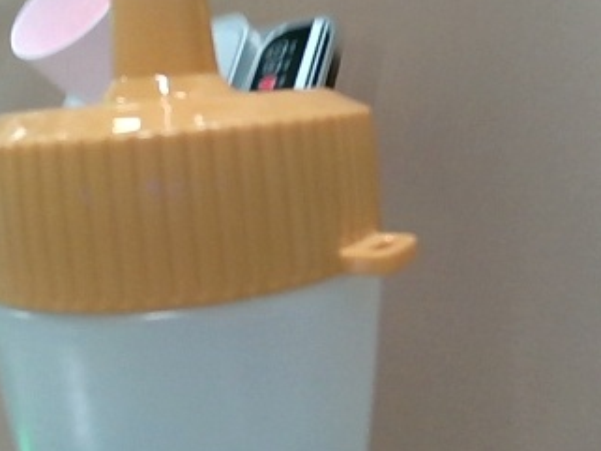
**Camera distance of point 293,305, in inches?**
3.3 inches

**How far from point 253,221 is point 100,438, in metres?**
0.033 metres

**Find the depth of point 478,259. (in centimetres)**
33.6 centimetres

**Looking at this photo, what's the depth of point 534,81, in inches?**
14.9 inches

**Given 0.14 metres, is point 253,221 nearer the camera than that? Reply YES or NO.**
YES

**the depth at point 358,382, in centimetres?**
11.0 centimetres

